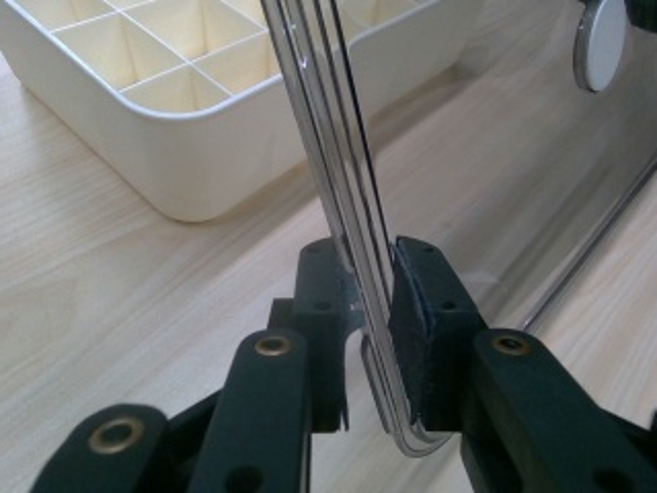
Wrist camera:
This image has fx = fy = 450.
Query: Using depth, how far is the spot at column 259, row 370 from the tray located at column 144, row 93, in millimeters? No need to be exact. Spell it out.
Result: two hundred four millimetres
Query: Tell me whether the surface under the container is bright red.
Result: No, it is a pale, wood-grained surface.
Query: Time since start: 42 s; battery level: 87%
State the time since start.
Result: 42 s
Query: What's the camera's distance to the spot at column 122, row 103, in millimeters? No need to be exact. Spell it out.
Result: one hundred seventy-two millimetres
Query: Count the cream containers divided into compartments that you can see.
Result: There is one cream container with compartments.
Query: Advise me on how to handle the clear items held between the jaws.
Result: Grip them gently but steadily so they don't slip or get scratched.
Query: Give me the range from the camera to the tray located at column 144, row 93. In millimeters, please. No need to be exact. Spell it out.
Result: two hundred twenty-six millimetres
